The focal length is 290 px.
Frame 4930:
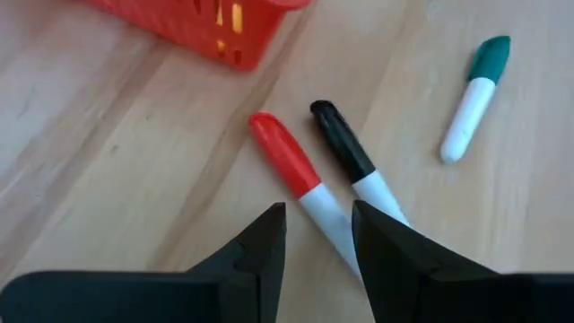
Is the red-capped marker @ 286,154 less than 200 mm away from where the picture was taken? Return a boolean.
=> true
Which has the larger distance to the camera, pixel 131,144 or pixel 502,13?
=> pixel 502,13
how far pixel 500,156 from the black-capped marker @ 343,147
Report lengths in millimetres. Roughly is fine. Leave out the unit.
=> 93
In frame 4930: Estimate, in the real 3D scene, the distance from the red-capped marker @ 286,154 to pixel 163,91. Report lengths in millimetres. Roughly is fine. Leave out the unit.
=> 59
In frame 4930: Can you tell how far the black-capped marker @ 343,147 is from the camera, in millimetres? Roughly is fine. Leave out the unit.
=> 123
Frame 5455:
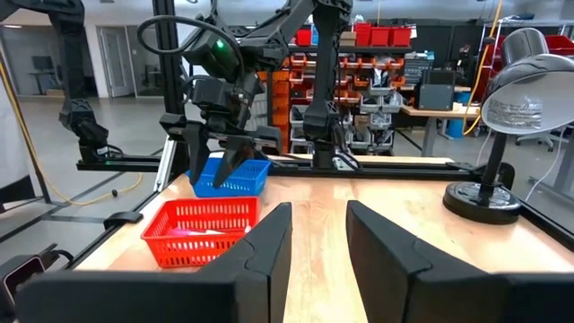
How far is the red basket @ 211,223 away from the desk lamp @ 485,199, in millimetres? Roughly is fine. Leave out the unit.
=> 502
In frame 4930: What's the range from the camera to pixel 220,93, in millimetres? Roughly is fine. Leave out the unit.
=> 128
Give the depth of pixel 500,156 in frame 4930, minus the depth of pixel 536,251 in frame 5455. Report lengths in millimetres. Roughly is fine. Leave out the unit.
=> -285
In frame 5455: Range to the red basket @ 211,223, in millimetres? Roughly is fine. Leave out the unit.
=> 473
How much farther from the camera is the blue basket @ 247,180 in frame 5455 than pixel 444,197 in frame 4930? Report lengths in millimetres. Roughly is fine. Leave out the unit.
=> 425
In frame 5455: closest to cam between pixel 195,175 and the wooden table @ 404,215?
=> pixel 195,175
